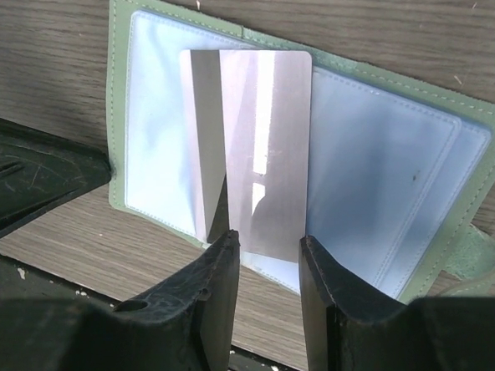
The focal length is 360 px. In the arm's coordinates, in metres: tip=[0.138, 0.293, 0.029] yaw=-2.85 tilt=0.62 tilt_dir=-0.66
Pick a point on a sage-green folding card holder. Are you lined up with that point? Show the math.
Sage-green folding card holder: at (412, 142)
Going straight down, the gripper lands at: (278, 231)
Gap right in the picture: about 0.050 m
Gap up in the picture: about 0.044 m
Picture right, in the arm's axes = (cos(yaw), sin(yaw)) = (cos(-2.85), sin(-2.85)) = (-0.958, -0.287)
Picture up, in the arm's axes = (-sin(yaw), cos(yaw)) = (0.287, -0.958)
Move = gap right * picture right + gap up * picture up = 0.050 * (-0.958, -0.287) + 0.044 * (0.287, -0.958) = (-0.035, -0.057) m
New position = tip + move = (0.138, 0.293) + (-0.035, -0.057) = (0.103, 0.236) m
Distance to move = sqrt((-0.035)^2 + (-0.057)^2) = 0.067 m
Lined up (within 0.02 m)? 0.067 >= 0.02, so no
